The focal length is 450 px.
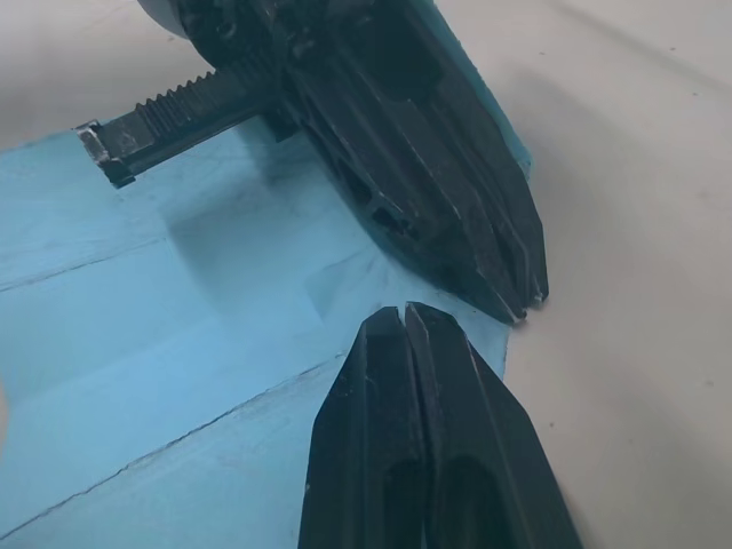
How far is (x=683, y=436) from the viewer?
0.084 m

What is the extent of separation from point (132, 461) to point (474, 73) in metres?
0.104

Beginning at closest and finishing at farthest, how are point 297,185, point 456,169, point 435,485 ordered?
1. point 435,485
2. point 456,169
3. point 297,185

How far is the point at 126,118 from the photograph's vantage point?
0.096 metres

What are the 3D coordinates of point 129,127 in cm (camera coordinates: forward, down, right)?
(9.6, -3.1, -5.1)

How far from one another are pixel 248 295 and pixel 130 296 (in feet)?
0.095

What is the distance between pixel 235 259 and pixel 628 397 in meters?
0.093

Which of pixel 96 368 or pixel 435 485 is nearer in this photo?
pixel 435 485

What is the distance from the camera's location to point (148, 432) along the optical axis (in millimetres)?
90

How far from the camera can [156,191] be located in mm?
124

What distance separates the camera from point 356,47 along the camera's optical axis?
0.297 feet

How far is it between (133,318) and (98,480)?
3.6 centimetres

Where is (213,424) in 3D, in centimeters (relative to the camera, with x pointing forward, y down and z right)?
(9.0, 3.1, -3.1)

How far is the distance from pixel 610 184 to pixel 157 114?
0.376ft

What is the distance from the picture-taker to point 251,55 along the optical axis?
102mm

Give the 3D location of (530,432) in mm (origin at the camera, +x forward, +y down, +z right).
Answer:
(66, 24, 24)

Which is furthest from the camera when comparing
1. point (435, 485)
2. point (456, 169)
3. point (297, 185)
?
point (297, 185)

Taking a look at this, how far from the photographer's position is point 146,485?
8.4cm

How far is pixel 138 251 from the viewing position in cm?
11.5

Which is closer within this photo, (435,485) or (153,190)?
(435,485)

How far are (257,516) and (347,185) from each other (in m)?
0.067

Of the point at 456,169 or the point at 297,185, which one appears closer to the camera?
the point at 456,169

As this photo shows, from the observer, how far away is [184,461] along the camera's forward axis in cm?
8.7
